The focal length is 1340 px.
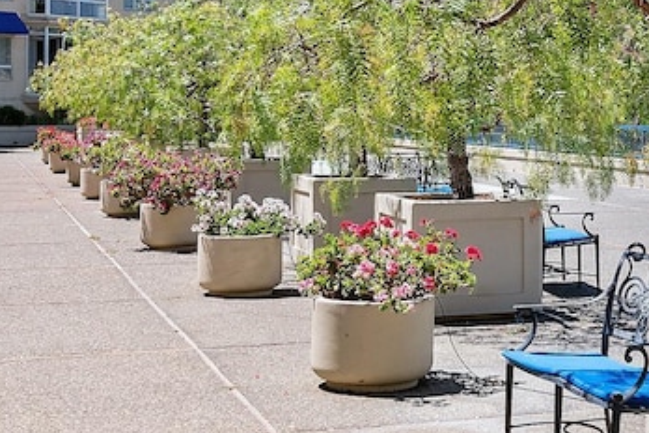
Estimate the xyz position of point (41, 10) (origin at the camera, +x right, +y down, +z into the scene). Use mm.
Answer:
(-12068, -8826, 58018)

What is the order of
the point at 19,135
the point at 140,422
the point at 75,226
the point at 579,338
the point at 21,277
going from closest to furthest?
the point at 140,422
the point at 579,338
the point at 21,277
the point at 75,226
the point at 19,135

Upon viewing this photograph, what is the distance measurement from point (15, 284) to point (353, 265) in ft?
19.8

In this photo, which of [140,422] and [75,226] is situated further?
[75,226]

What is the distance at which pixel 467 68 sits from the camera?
22.4ft

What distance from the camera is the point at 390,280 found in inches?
314

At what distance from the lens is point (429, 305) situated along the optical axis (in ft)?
26.4

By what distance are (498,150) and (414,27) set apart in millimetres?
7248

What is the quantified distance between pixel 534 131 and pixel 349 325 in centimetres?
265

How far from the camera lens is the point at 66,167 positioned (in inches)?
1331

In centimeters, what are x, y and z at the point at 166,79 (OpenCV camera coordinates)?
(-231, -202, 1982)

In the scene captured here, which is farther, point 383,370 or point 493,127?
point 493,127

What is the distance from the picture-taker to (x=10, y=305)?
11879 mm

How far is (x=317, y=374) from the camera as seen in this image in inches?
318

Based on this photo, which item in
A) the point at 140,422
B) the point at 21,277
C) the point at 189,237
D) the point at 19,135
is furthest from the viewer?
the point at 19,135

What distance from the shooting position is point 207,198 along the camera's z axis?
40.8ft

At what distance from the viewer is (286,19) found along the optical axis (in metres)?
7.89

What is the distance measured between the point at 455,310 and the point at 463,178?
54.7 inches

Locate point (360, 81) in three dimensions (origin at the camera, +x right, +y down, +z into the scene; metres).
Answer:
(0.19, -0.70, 6.91)

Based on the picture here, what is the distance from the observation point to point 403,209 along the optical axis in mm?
10957

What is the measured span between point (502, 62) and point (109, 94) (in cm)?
1682

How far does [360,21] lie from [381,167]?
7.86 meters

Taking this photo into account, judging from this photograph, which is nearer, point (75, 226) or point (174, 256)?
point (174, 256)
